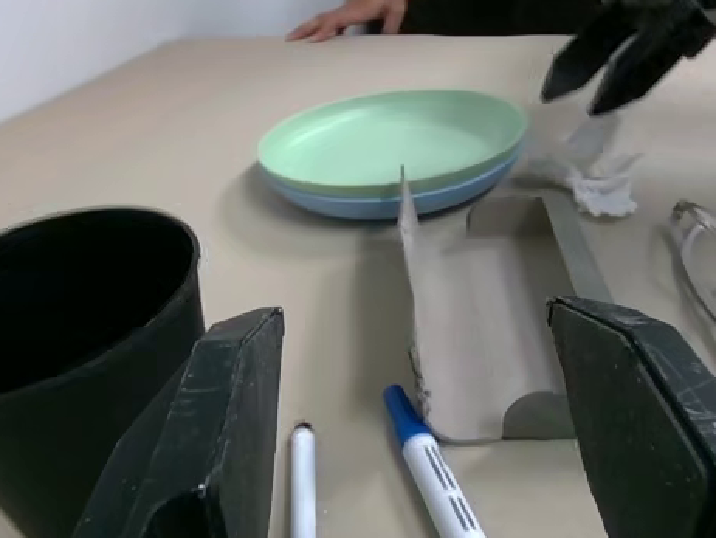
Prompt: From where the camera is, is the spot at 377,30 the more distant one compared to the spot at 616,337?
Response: yes

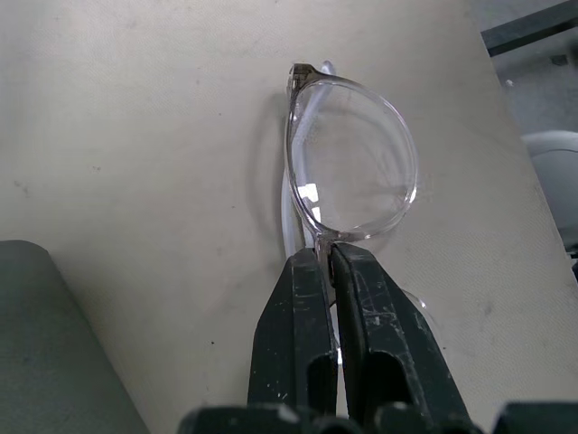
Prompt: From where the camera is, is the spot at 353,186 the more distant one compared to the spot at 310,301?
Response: yes

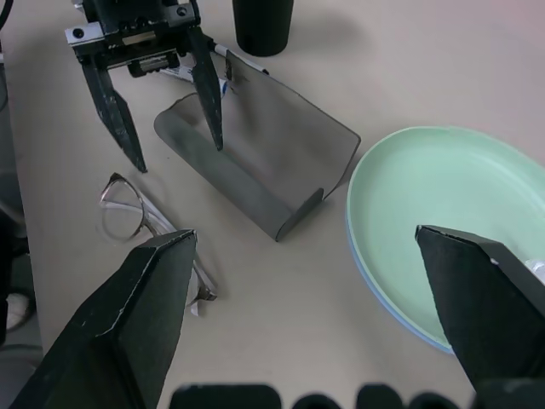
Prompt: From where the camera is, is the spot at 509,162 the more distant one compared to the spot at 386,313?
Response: yes

